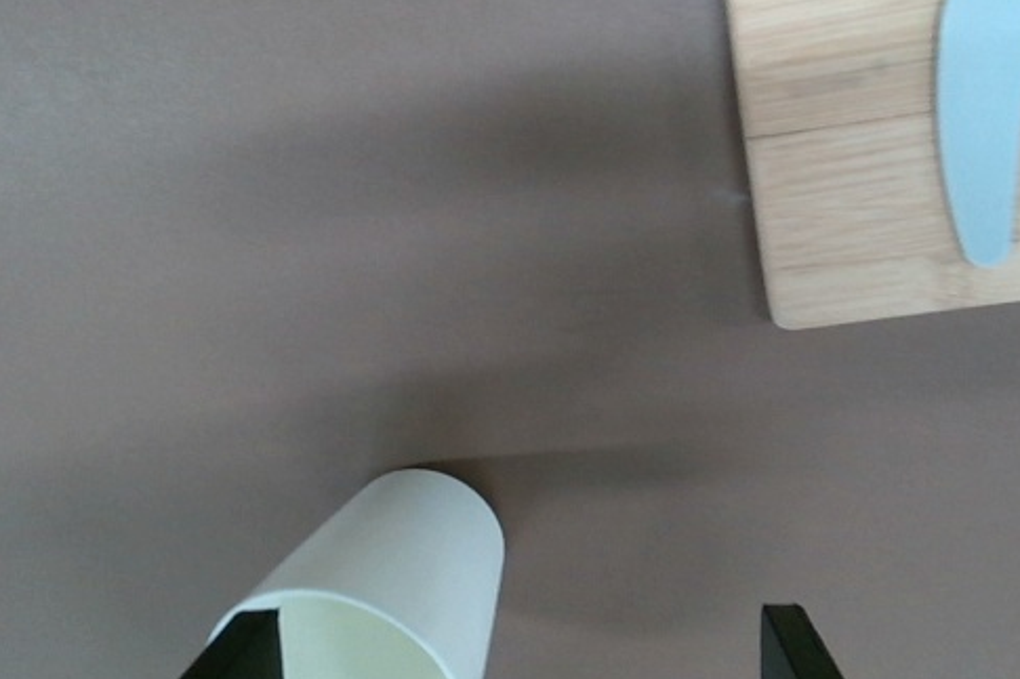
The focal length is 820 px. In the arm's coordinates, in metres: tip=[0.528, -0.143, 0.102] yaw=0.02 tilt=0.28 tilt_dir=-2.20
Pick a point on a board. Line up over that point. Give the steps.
Board: pixel (844, 131)
Going straight down, the gripper lands at: (595, 396)
Offset right in the image ≈ 0.069 m
Offset up in the image ≈ 0.087 m
Image right, in the arm's axes = (cos(yaw), sin(yaw)) = (cos(0.02), sin(0.02)) = (1.000, 0.020)
Image up, in the arm's axes = (-sin(yaw), cos(yaw)) = (-0.020, 1.000)
Move = offset right × image right + offset up × image up = 0.069 × (1.000, 0.020) + 0.087 × (-0.020, 1.000) = (0.067, 0.088) m
Target = tip + move = (0.528, -0.143) + (0.067, 0.088) = (0.595, -0.055) m
Distance to move = √(0.067² + 0.088²) = 0.111 m
Lined up already (within 0.02 m)? 0.111 ≥ 0.02, so no
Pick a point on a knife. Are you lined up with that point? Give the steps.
Knife: pixel (991, 47)
Going straight down, the gripper lands at: (595, 396)
Offset right in the image ≈ 0.102 m
Offset up in the image ≈ 0.108 m
Image right, in the arm's axes = (cos(yaw), sin(yaw)) = (cos(0.02), sin(0.02)) = (1.000, 0.020)
Image up, in the arm's axes = (-sin(yaw), cos(yaw)) = (-0.020, 1.000)
Move = offset right × image right + offset up × image up = 0.102 × (1.000, 0.020) + 0.108 × (-0.020, 1.000) = (0.100, 0.110) m
Target = tip + move = (0.528, -0.143) + (0.100, 0.110) = (0.628, -0.033) m
Distance to move = √(0.100² + 0.110²) = 0.149 m
Lined up (within 0.02 m)? 0.149 ≥ 0.02, so no
